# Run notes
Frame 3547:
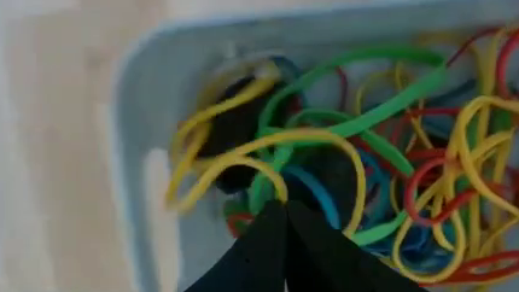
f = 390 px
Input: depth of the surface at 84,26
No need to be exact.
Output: Around 19 centimeters
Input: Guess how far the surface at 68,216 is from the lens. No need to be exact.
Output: Around 21 centimeters
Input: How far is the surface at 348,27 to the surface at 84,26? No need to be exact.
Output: Around 13 centimeters
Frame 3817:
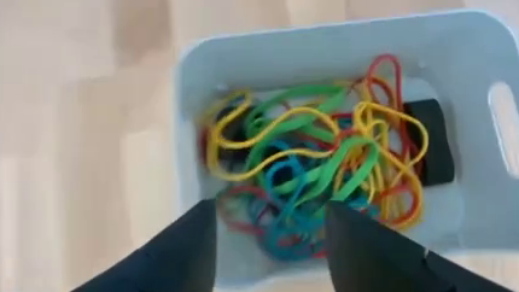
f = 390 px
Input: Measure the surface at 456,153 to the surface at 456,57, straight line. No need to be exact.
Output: Around 6 centimeters
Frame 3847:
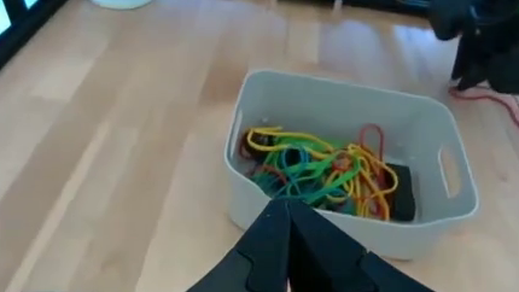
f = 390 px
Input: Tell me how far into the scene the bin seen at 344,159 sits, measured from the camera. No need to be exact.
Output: Around 37 centimeters
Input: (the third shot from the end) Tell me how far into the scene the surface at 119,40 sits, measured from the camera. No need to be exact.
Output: Around 19 centimeters
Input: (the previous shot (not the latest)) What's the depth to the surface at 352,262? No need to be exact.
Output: Around 9 centimeters
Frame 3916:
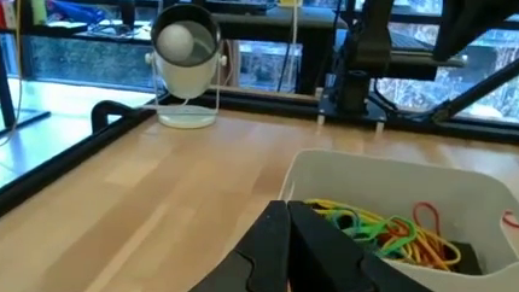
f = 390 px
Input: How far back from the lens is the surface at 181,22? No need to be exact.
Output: Around 71 centimeters
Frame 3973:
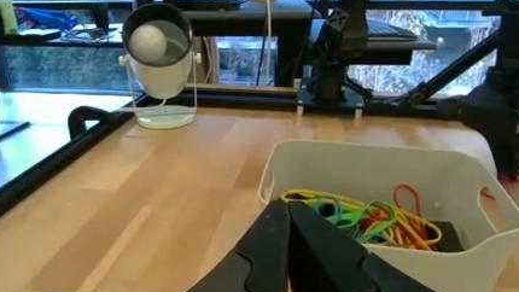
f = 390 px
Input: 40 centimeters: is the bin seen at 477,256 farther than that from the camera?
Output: No
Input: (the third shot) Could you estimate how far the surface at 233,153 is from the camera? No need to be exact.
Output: Around 35 centimeters
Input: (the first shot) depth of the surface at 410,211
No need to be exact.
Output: Around 15 centimeters
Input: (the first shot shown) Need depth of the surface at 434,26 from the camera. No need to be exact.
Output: Around 16 centimeters
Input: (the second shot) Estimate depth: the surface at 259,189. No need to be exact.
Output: Around 24 centimeters
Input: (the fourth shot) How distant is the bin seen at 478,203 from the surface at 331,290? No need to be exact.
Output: Around 38 centimeters
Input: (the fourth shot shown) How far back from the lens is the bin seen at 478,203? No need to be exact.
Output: Around 38 centimeters
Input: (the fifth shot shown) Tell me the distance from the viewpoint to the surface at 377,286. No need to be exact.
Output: Around 6 centimeters
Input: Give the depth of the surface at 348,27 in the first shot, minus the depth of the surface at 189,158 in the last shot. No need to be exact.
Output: -39 centimeters
